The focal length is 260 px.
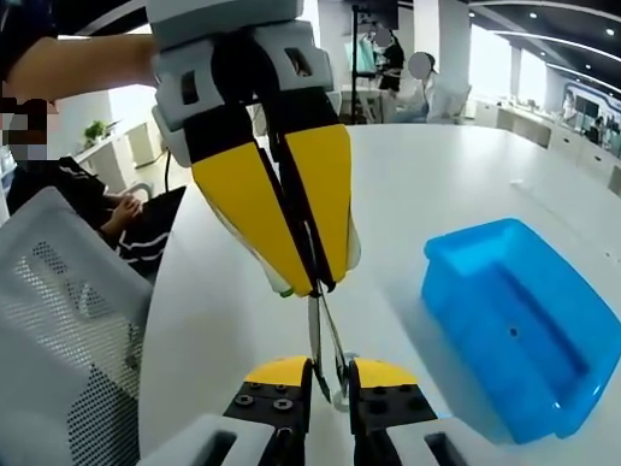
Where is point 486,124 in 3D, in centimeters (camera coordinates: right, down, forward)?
(205.3, -133.2, 230.3)

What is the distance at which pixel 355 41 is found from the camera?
4.590 ft

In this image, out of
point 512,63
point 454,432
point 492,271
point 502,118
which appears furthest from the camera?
point 512,63

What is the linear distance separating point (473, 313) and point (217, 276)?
8.55 inches

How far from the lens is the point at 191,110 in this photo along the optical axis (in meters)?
0.078

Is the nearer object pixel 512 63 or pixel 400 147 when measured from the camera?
pixel 400 147

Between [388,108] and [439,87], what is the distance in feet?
1.732

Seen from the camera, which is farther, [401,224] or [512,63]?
[512,63]

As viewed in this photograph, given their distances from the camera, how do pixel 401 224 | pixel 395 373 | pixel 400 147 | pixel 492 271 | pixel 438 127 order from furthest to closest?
pixel 438 127 > pixel 400 147 > pixel 401 224 > pixel 492 271 > pixel 395 373

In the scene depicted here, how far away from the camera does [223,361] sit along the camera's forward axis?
159 mm

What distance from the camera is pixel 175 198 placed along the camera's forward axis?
32.15 inches

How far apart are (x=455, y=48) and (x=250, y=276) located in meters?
4.497

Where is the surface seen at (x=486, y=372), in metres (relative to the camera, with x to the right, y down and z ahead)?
(0.111, 0.089, 0.116)

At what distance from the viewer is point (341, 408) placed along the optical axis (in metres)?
0.127

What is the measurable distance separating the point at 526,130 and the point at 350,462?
3.415 metres

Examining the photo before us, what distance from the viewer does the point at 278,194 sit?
0.243 ft

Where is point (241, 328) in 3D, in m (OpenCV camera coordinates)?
(-0.055, 0.073, 0.183)

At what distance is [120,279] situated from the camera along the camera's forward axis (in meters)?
0.195

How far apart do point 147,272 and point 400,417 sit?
781mm

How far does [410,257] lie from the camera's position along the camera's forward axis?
0.233 meters

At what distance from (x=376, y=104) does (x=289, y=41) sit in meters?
2.290

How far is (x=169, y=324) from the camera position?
0.187 meters

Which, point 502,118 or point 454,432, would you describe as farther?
point 502,118
